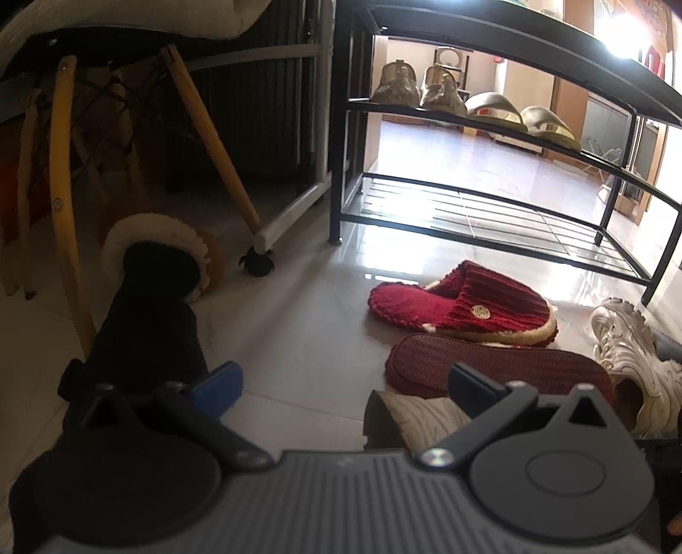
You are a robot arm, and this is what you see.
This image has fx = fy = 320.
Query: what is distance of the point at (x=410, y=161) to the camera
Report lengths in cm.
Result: Its depth is about 124.4 centimetres.
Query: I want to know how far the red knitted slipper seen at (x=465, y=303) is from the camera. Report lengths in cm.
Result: Estimated at 41.0 centimetres.
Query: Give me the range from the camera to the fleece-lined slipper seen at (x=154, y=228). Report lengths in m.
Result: Approximately 0.373 metres.
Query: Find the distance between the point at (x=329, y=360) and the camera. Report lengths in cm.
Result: The point at (x=329, y=360) sits about 36.6 centimetres away.
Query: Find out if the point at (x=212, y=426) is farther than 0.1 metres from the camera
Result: No.
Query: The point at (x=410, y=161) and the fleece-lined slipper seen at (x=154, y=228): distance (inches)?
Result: approx 44.2 inches
